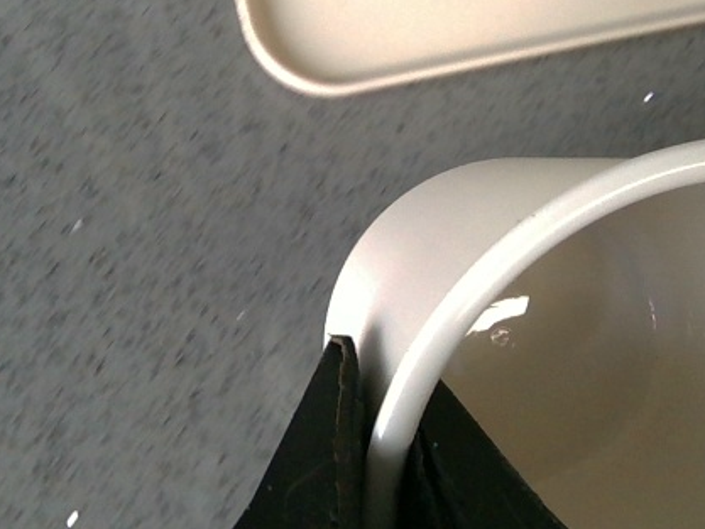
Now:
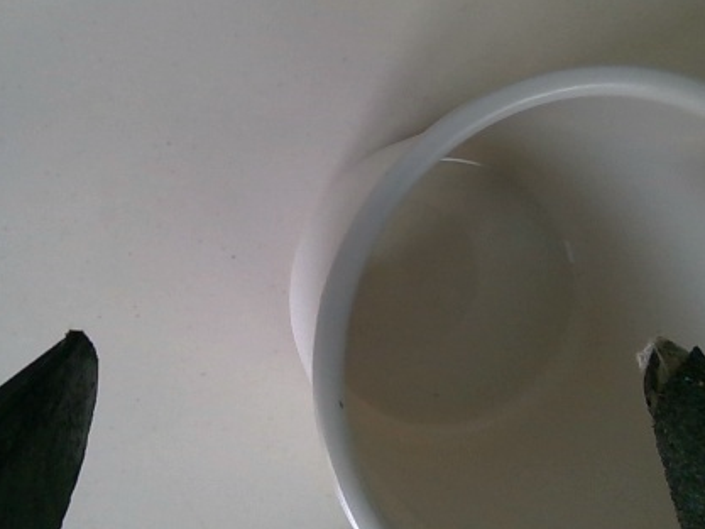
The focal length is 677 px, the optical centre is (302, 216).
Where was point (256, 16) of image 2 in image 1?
out of view
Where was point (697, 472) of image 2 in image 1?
on the gripper
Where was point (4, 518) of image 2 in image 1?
on the gripper
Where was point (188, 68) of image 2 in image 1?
out of view
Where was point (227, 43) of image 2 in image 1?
out of view
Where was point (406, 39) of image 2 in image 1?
out of view
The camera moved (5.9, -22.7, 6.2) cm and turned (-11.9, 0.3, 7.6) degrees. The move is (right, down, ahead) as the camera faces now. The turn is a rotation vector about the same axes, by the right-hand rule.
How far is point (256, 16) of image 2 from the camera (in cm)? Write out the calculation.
In image 1: out of view, so can't triangulate
Depth ~ 19.0 cm
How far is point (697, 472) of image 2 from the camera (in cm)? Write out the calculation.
In image 1: it moves with the camera, so can't triangulate
Depth ~ 8.7 cm
